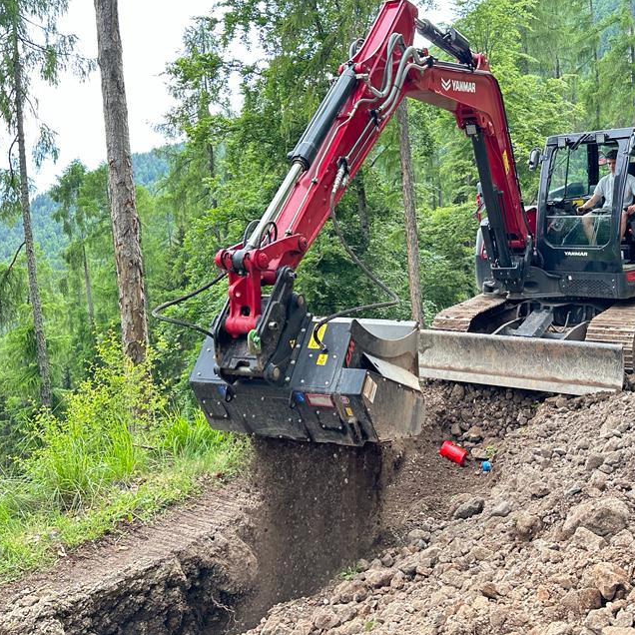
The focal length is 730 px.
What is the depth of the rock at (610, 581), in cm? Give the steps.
Endpoints: (596, 564), (622, 592)
Actual size ≈ 15.9 cm
Apparent size = √((622 - 596)² + (592 - 564)²) = 38 px
Distance = focal length × actual size / apparent size = 730 × 15.9 / 38 = 305.4 cm
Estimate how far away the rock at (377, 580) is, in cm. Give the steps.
Endpoints: (364, 580), (392, 577)
Actual size ≈ 16.6 cm
Apparent size = √((392 - 364)² + (580 - 577)²) = 28 px
Distance = focal length × actual size / apparent size = 730 × 16.6 / 28 = 432.8 cm
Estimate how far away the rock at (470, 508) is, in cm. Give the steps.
Endpoints: (452, 515), (484, 502)
Actual size ≈ 24.3 cm
Apparent size = √((484 - 452)² + (515 - 502)²) = 35 px
Distance = focal length × actual size / apparent size = 730 × 24.3 / 35 = 506.8 cm
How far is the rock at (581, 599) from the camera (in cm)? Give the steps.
Endpoints: (561, 607), (602, 597)
Actual size ≈ 17.1 cm
Apparent size = √((602 - 561)² + (607 - 597)²) = 42 px
Distance = focal length × actual size / apparent size = 730 × 17.1 / 42 = 297.2 cm
